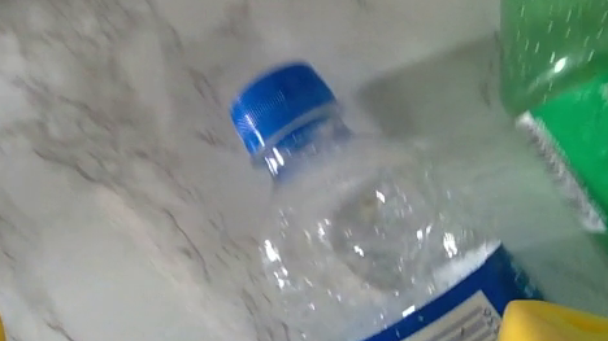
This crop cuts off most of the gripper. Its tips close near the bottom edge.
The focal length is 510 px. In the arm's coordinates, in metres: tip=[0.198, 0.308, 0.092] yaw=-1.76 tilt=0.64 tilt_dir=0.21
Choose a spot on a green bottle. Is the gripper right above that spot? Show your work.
Green bottle: at (586, 86)
Going straight down, the gripper lands at: (319, 274)
Gap right in the image ≈ 0.064 m
Gap up in the image ≈ 0.047 m
Image right, in the arm's axes = (cos(yaw), sin(yaw)) = (cos(-1.76), sin(-1.76)) = (-0.188, -0.982)
Image up, in the arm's axes = (-sin(yaw), cos(yaw)) = (0.982, -0.188)
Move = gap right × image right + gap up × image up = 0.064 × (-0.188, -0.982) + 0.047 × (0.982, -0.188) = (0.034, -0.072) m
New position = tip + move = (0.198, 0.308) + (0.034, -0.072) = (0.232, 0.236) m
Distance to move = √(0.034² + (-0.072)²) = 0.080 m
Lined up (within 0.02 m)? 0.080 ≥ 0.02, so no
